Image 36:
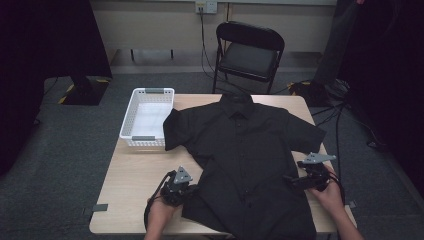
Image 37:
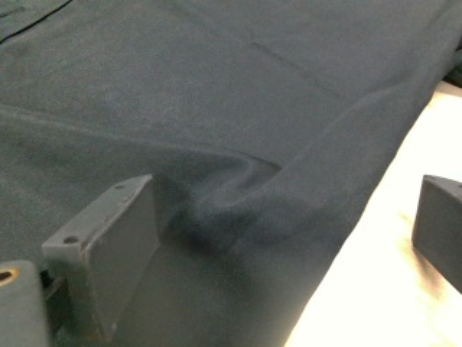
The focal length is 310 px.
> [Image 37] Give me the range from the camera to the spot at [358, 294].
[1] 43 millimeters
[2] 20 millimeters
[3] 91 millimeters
[3] 91 millimeters
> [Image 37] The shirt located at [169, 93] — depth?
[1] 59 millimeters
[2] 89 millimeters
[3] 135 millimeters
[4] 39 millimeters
[3] 135 millimeters
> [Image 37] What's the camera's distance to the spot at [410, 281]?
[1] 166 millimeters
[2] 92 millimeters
[2] 92 millimeters
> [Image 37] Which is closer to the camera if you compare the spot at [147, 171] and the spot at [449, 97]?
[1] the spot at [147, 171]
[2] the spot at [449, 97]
[1] the spot at [147, 171]
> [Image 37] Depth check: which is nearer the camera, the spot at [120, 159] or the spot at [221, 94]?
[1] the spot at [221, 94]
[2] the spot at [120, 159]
[2] the spot at [120, 159]
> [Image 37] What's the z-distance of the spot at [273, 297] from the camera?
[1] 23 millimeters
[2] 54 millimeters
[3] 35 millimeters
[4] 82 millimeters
[4] 82 millimeters
